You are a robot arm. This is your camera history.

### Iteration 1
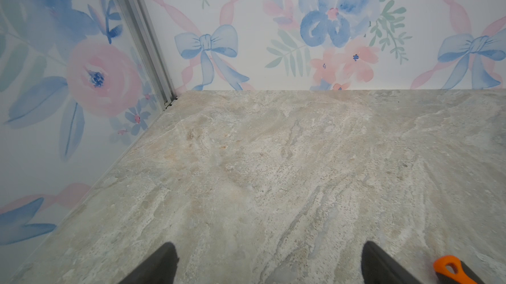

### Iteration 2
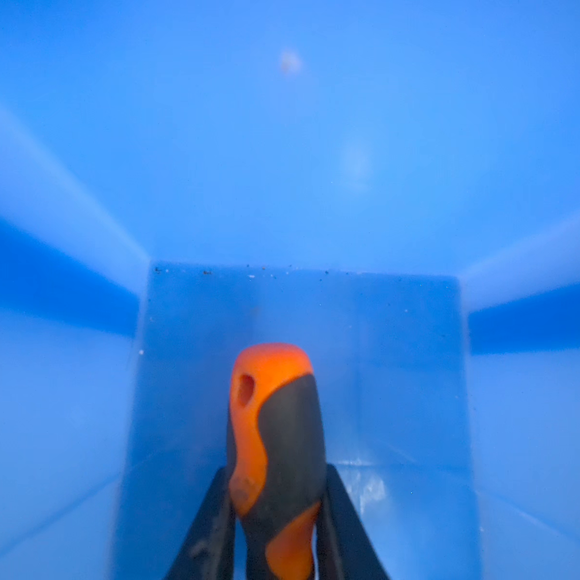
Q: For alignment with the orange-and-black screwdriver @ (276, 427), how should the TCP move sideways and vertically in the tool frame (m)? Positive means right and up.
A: (0.001, 0.030)
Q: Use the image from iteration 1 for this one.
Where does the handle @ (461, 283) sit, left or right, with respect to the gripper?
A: right
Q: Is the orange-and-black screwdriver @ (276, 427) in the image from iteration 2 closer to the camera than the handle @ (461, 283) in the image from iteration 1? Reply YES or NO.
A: YES
